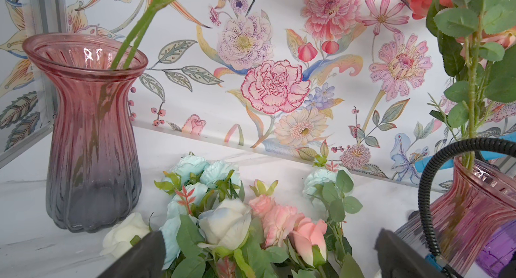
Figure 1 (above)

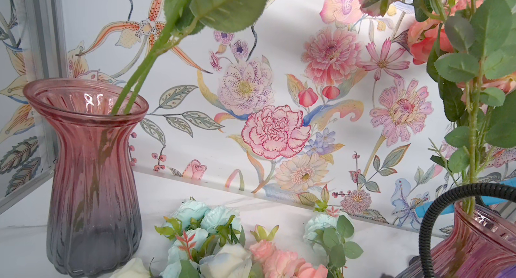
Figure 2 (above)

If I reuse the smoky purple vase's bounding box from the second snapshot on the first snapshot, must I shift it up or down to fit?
up
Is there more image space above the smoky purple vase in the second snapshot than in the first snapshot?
yes
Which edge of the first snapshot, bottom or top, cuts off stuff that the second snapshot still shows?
top
